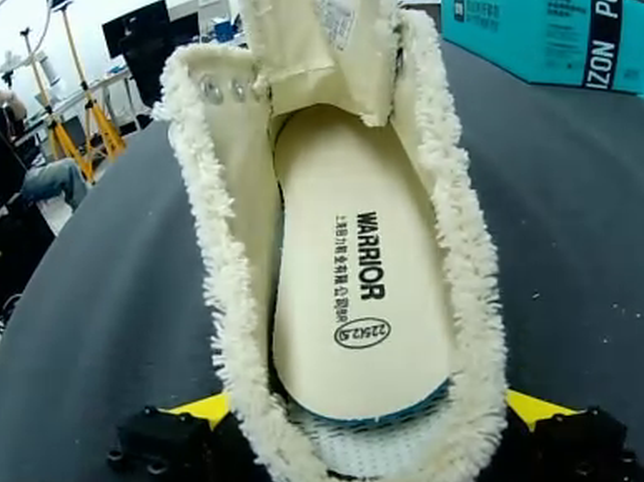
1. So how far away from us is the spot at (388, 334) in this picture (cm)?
9.2 cm
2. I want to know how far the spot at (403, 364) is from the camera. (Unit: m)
0.086 m
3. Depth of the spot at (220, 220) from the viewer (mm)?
82 mm
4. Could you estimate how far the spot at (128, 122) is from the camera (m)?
3.112 m
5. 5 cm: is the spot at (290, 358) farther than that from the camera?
yes
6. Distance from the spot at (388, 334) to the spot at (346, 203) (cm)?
5.3 cm
